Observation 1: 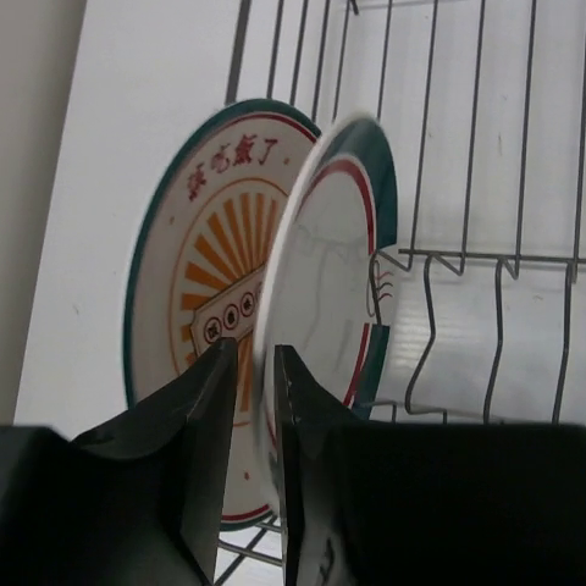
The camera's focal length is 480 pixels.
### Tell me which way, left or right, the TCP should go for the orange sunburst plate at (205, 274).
left

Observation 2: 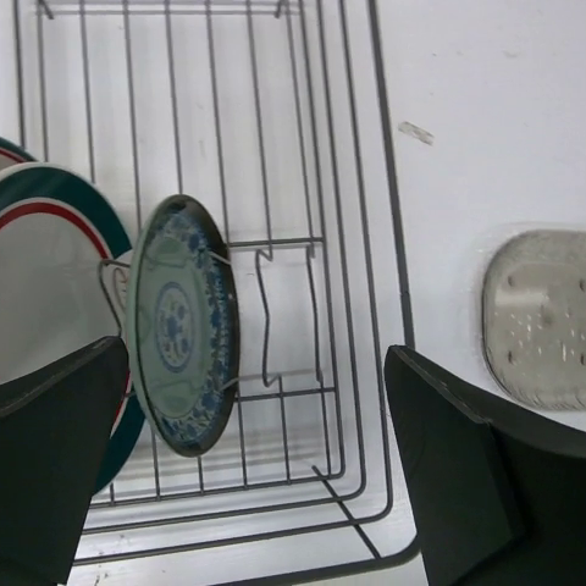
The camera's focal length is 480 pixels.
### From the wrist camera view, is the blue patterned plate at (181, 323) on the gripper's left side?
Yes

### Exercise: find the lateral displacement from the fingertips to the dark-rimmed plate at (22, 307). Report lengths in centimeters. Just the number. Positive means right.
-11.8

